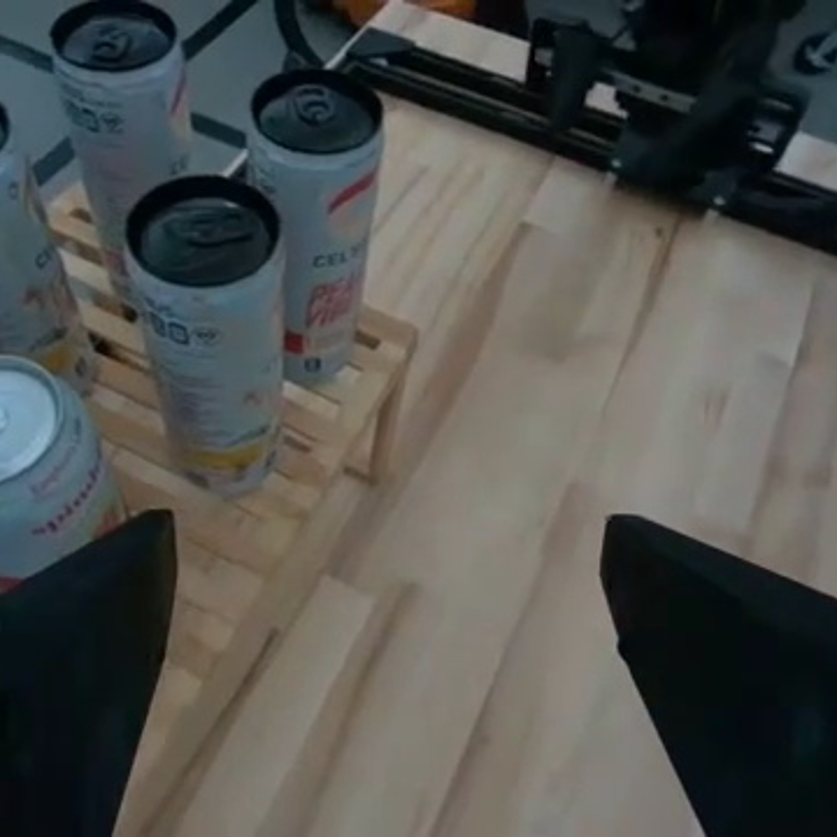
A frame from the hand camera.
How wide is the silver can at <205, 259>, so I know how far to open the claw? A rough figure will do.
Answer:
50 millimeters.
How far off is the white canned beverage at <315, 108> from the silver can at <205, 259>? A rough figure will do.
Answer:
96 millimeters.
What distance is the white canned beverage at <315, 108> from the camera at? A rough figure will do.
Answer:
309 millimeters.
